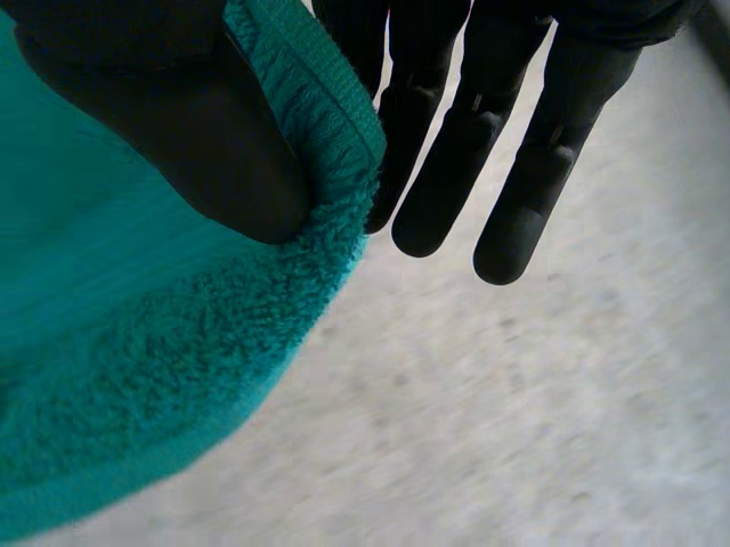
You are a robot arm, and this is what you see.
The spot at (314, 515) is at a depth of 440 mm.
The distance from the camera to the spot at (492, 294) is 542 mm.
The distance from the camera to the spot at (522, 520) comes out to 478 mm.
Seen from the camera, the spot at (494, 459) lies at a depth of 489 mm.
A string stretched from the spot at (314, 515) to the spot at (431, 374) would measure 188 mm.
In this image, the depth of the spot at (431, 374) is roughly 502 mm.
